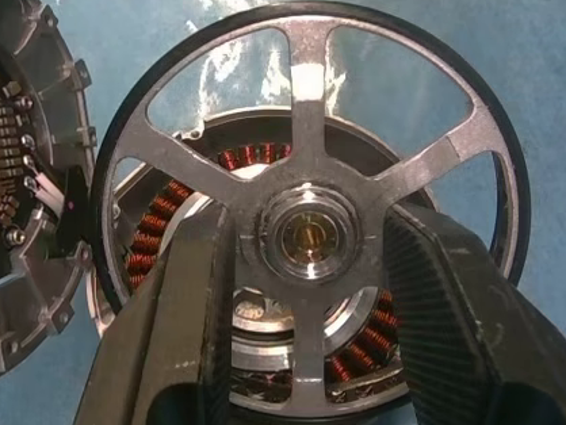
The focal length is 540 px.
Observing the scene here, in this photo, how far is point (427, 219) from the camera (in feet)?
0.299

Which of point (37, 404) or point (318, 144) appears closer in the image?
point (318, 144)

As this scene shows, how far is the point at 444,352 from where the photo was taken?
7.4 cm

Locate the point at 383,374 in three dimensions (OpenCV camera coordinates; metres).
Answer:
(0.022, 0.035, 0.119)

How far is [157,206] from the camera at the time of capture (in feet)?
0.505

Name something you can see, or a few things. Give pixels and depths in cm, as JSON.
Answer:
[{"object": "rotor", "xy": [309, 237], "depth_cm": 10.5}]

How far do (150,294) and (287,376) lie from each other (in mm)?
55

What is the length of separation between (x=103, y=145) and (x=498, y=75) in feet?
0.543

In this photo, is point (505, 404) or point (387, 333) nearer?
point (505, 404)

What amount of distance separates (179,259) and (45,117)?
0.226 feet

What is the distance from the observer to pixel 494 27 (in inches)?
8.96

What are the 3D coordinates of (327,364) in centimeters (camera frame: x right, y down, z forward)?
(1.0, 3.4, 12.3)

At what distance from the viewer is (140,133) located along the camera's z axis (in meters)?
0.107

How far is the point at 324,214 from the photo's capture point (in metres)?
0.103

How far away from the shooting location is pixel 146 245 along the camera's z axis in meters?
0.147

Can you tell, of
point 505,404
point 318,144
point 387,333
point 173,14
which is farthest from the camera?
point 173,14

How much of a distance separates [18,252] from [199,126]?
0.224ft

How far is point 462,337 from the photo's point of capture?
0.224ft
